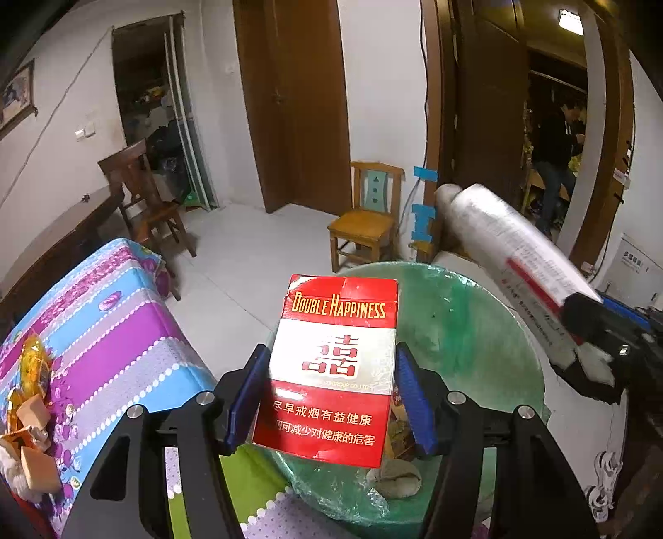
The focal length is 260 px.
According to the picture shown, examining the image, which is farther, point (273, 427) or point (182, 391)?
point (182, 391)

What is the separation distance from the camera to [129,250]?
35.0 cm

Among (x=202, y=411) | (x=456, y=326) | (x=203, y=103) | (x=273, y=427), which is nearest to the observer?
(x=202, y=411)

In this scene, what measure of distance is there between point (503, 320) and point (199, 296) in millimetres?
1401

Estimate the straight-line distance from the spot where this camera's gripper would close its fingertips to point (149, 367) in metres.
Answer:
0.17

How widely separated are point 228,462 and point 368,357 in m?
0.12

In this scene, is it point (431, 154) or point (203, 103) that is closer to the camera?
point (431, 154)

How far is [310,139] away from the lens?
58.57 inches

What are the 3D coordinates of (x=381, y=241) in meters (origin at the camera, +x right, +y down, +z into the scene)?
(0.221, -0.182, 1.108)

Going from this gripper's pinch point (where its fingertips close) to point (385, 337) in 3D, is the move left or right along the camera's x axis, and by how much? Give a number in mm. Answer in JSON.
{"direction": "right", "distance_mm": 23}

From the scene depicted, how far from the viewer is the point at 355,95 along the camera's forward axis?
37.52 inches

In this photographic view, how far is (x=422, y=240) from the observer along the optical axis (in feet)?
3.90

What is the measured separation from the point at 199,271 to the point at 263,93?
1.32 meters

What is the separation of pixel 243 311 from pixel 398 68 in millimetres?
1310

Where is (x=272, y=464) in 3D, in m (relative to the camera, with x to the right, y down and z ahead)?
(-0.038, 0.116, 0.129)

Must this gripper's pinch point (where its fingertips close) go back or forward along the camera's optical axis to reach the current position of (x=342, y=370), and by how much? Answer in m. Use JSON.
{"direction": "back", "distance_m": 0.033}

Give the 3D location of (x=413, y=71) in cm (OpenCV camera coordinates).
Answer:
(32.9, -85.2, 72.0)

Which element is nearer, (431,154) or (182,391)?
(182,391)

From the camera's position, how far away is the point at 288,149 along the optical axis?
1.68m

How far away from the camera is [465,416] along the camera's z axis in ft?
0.20

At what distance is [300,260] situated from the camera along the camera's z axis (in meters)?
1.43

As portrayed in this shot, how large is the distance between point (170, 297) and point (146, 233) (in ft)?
1.38

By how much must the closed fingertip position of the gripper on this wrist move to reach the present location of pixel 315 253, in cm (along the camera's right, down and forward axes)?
(-9.6, -20.8, 134.5)

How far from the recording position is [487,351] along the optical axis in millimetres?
217

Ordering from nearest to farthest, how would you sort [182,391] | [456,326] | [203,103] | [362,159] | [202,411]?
[202,411], [182,391], [456,326], [362,159], [203,103]

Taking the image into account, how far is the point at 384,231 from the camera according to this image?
1.10 metres

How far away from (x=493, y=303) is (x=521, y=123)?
1.70 meters
